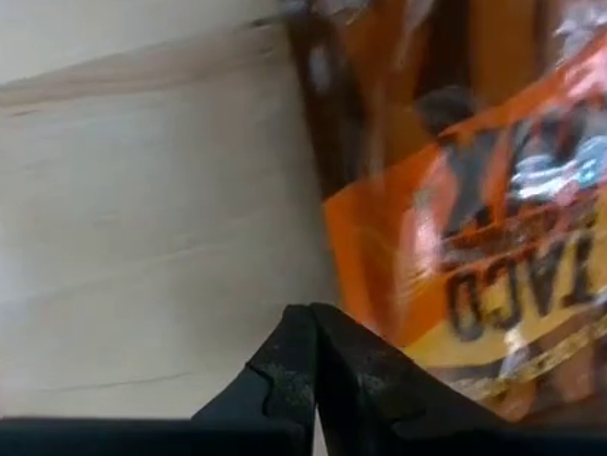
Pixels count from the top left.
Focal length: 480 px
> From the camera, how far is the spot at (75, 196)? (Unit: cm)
8.7
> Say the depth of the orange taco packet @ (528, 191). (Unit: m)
0.096
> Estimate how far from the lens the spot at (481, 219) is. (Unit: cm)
9.6
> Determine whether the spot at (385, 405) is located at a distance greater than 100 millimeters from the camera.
No
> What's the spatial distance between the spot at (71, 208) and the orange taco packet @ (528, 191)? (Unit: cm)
8.8
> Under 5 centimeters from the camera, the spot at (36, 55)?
No
